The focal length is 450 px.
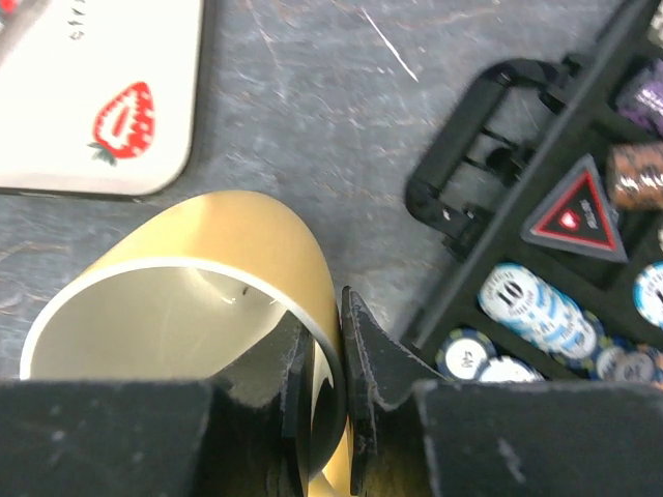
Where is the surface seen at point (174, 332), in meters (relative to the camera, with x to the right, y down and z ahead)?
(-0.061, 0.033, 0.175)

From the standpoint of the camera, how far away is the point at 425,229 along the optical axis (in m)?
0.34

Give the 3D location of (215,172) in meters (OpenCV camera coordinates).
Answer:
(-0.087, -0.058, 0.338)

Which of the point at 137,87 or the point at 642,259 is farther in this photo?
the point at 137,87

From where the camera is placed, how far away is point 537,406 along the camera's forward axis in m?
0.03

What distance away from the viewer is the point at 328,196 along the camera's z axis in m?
0.34

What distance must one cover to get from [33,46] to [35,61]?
0.01 m

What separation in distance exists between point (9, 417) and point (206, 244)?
0.08 meters

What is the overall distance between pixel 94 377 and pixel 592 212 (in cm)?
28.9

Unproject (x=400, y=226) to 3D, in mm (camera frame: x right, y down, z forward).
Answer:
(52, -17, 336)

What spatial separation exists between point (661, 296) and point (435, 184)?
157 mm

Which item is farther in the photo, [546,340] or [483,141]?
[483,141]

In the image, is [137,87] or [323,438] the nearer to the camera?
[323,438]

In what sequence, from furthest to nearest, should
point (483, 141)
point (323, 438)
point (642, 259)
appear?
1. point (483, 141)
2. point (642, 259)
3. point (323, 438)

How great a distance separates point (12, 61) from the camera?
339mm

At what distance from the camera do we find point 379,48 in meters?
0.34

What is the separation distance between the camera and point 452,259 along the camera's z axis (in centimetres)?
33.4

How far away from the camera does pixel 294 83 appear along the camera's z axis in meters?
0.34

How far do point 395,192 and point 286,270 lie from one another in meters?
0.24

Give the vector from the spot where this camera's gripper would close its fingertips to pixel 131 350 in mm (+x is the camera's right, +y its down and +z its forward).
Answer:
(-67, 17, 2)

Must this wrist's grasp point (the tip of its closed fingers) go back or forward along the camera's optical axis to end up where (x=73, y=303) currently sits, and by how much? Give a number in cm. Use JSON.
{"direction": "back", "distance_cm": 3.7}

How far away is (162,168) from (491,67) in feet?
0.83

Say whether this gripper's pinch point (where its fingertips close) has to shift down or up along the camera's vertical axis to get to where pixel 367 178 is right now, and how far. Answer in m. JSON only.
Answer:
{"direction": "up", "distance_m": 0.070}

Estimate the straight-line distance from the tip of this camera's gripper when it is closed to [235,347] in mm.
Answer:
55

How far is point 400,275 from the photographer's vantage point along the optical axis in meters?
0.33

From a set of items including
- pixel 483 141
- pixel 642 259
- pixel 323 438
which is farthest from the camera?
pixel 483 141

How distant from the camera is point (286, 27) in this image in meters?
0.34
